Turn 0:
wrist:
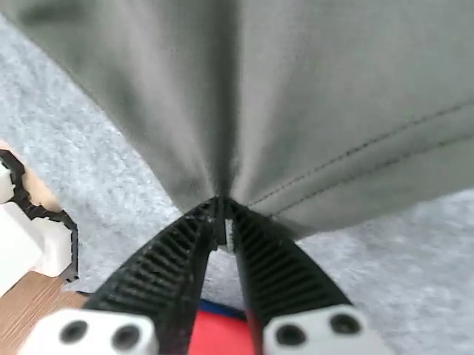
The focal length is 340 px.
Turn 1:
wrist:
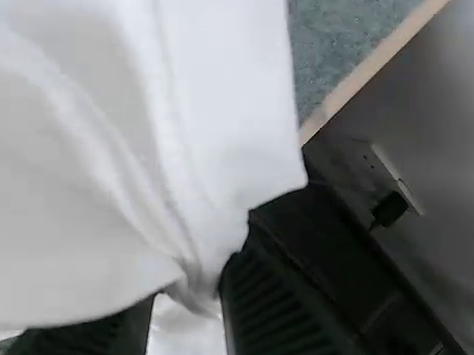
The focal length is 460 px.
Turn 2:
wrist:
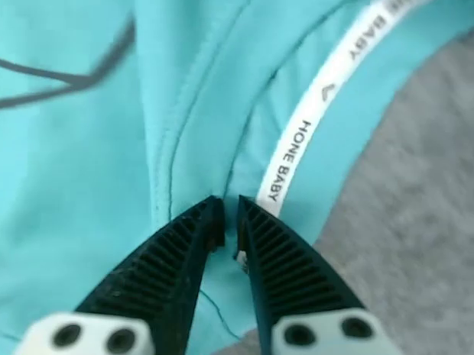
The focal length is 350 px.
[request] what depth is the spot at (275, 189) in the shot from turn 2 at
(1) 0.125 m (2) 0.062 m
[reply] 1
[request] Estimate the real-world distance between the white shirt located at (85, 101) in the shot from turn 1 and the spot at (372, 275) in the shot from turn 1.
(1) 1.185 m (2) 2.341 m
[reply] 1
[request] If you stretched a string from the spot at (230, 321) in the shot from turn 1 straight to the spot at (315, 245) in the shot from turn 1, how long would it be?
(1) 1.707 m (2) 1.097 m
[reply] 2
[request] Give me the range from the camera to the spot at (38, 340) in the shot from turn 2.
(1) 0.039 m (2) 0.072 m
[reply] 2
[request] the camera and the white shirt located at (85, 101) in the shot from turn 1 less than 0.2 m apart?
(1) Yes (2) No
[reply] 1
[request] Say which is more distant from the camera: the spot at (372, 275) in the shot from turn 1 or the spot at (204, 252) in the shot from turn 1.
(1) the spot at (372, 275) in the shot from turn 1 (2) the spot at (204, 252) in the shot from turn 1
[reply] 1
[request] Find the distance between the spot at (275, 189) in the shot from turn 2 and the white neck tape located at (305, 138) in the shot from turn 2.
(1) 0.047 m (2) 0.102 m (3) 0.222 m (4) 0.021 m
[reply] 4
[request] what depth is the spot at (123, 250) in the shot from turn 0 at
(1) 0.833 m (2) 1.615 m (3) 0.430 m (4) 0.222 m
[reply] 4
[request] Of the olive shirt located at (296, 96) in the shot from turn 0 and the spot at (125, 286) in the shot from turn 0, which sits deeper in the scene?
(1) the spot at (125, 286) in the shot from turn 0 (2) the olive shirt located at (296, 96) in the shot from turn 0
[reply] 2
